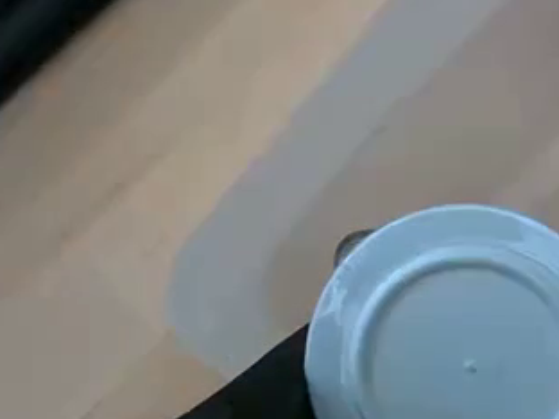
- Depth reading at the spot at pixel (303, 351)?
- Around 0.089 meters.
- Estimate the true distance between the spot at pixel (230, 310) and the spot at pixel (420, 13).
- Around 0.120 meters.
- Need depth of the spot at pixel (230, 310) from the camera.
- It's roughly 0.198 meters from the lens.
